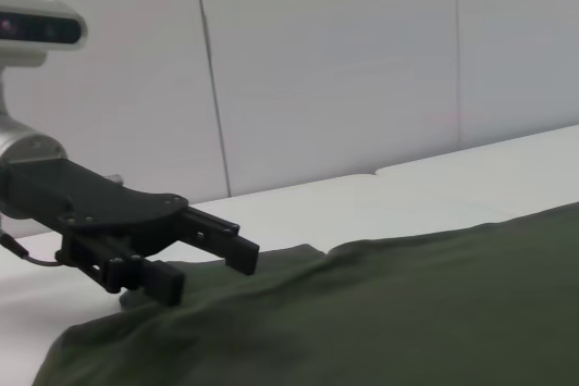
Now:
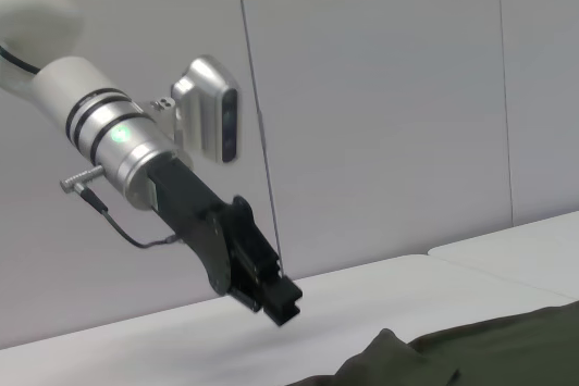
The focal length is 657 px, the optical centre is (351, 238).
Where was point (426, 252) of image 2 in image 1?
[373, 172]
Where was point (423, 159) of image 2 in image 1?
[374, 77]
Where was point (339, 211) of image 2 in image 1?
[287, 126]
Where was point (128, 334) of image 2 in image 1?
hidden
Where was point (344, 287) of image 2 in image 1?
[291, 202]
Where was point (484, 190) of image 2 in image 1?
[434, 112]
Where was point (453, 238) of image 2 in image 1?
[401, 159]
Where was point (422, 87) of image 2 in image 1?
[375, 1]
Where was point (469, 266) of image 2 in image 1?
[415, 185]
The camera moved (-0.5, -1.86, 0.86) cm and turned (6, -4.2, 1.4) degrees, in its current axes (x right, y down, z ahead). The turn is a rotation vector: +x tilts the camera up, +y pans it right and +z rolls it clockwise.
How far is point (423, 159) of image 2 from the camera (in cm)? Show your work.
Same point in image 1: (374, 77)
Lens distortion: small
Without the rotation = (374, 77) rotated by (-6, 4.2, -1.4) degrees = (418, 147)
Shift in y = 147 - 159 = -12 px
Pixels from centre = 147 - 238 = -91 px
Depth = (focal length * move down - pixels from centre * move ahead) / shift = (657 * (-1.86) - (-91) * 0.86) / (-12) = (-1222.02 - (-78.26)) / (-12) = -1143.76 / (-12) = 95.3 cm
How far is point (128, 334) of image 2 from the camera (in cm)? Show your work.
Same point in image 1: hidden, so can't triangulate
Estimated depth ~ 73.8 cm
